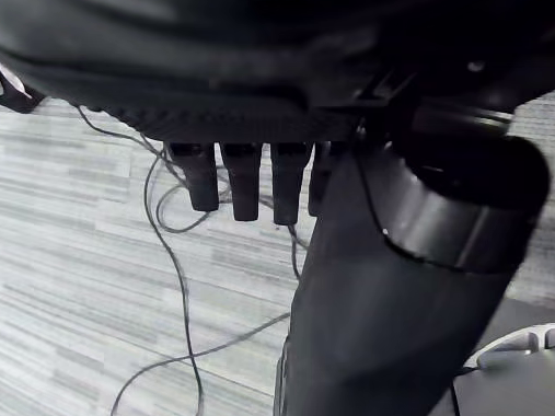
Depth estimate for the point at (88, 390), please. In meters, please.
Close to 0.853 meters.
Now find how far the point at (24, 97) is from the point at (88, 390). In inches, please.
My estimate is 29.8 inches.
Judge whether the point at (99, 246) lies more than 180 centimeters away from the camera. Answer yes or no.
No.
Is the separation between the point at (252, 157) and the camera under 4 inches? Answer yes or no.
No.
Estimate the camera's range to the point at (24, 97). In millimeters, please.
878 millimeters or so.
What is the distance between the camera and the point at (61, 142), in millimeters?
Somewhere near 929 millimeters.
